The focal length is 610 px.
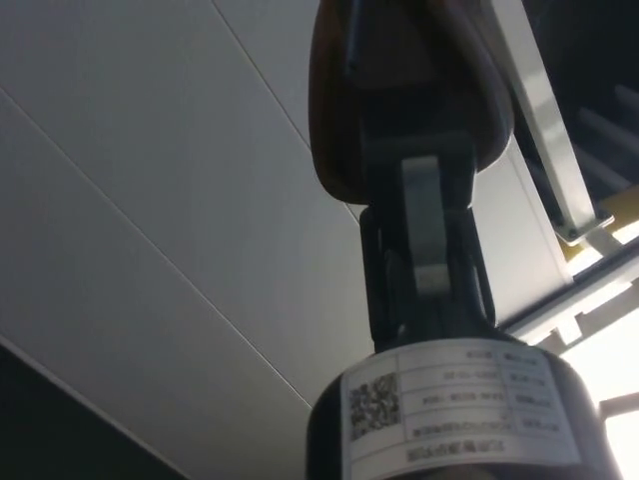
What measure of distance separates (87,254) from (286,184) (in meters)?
0.361

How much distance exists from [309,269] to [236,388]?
33.8cm

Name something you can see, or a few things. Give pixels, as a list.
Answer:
- cup (339,109)

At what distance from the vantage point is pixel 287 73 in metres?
0.919

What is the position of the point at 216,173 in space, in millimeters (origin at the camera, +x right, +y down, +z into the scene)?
(-172, -127, 994)

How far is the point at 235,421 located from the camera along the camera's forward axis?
1.359m

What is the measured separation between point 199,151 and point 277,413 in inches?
26.23

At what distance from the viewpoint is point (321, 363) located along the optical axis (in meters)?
1.303

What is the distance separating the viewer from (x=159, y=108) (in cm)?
91.8

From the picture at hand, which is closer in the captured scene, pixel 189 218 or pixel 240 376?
pixel 189 218

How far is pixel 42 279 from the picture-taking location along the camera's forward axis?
3.474 feet

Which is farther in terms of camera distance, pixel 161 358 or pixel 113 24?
pixel 161 358

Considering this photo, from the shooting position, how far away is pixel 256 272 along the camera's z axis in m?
1.128

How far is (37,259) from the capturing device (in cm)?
103.5

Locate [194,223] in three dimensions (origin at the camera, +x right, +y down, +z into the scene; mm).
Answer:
(-218, -47, 1043)

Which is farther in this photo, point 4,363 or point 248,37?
point 4,363

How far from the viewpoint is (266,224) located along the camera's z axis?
106.8 cm

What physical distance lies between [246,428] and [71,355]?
0.424 meters
